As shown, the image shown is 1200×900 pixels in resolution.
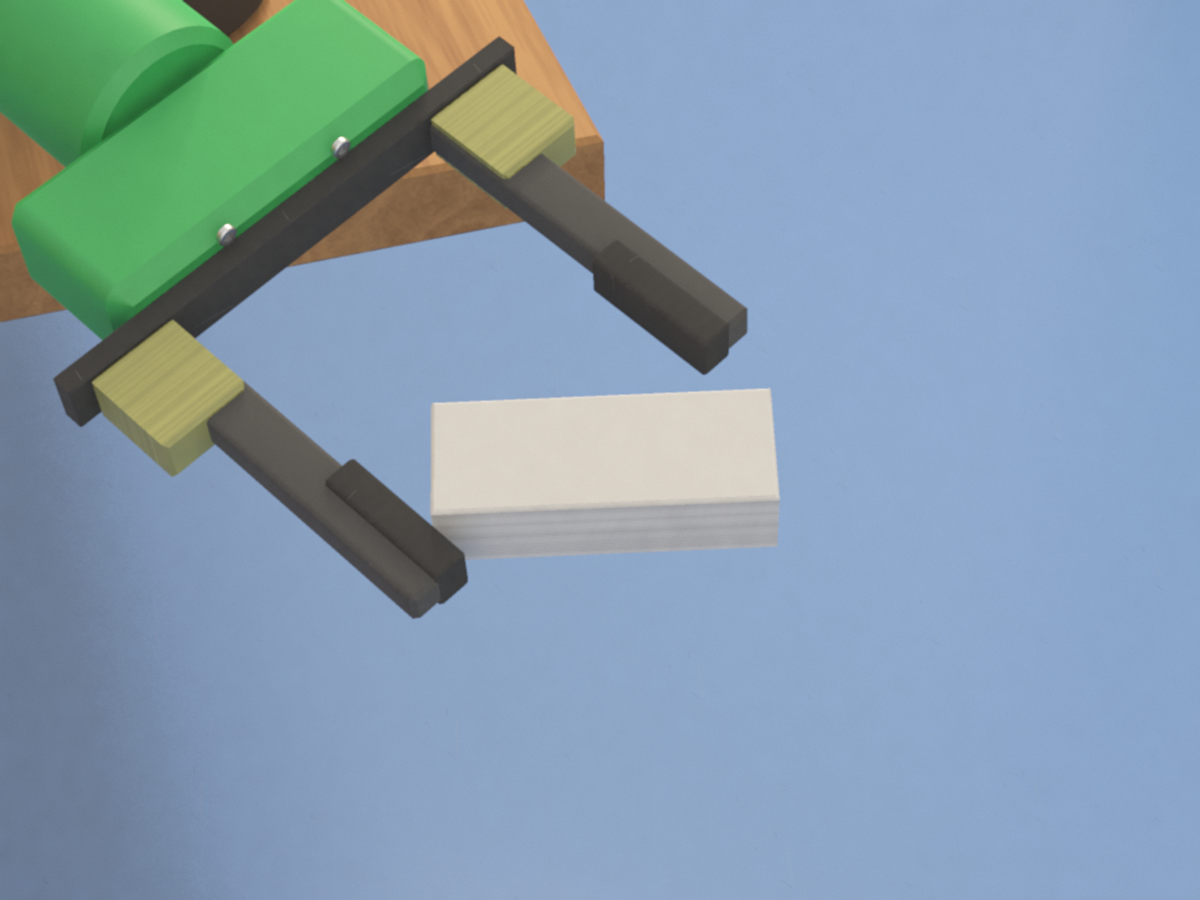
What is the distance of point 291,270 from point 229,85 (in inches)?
58.72

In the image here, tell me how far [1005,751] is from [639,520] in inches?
45.87

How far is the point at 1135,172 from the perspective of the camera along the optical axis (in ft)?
7.064

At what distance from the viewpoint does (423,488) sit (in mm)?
1860

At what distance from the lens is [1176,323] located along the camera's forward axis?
199.4cm

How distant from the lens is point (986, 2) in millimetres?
2368

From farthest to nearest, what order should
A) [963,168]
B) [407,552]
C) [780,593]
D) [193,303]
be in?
[963,168] > [780,593] > [193,303] > [407,552]

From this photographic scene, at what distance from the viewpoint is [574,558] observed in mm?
1800

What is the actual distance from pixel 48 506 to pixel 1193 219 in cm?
94.4

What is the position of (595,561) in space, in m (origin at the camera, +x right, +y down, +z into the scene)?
(-0.003, 0.078, 1.798)

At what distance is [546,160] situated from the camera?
0.582 m

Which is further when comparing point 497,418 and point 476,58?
point 476,58

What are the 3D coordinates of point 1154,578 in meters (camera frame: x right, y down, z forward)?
(0.383, 0.089, 1.775)

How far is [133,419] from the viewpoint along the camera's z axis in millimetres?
545

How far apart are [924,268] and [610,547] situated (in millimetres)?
1546

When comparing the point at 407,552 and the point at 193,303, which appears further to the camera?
the point at 193,303

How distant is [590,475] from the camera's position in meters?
0.529
